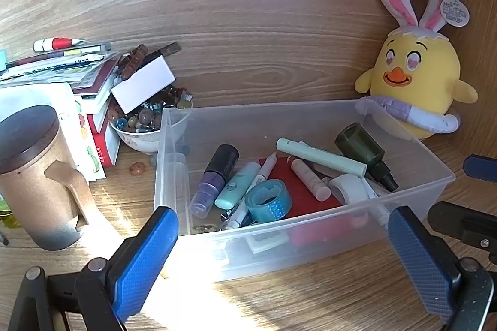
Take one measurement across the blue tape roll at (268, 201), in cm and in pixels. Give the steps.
Real size ≈ 3.7 cm
Edges: (250, 211), (288, 191)
Size in pixels = √((288 - 250)² + (211 - 191)²) = 43 px
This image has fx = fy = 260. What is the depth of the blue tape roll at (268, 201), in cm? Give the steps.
Distance = focal length · real size / size in pixels = 260 · 3.7 / 43 = 22.4 cm
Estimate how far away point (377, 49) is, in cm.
43.8
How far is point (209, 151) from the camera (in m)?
0.298
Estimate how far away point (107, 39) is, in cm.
27.6
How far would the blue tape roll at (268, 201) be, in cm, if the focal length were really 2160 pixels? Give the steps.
Distance = focal length · real size / size in pixels = 2160 · 3.7 / 43 = 185.9 cm
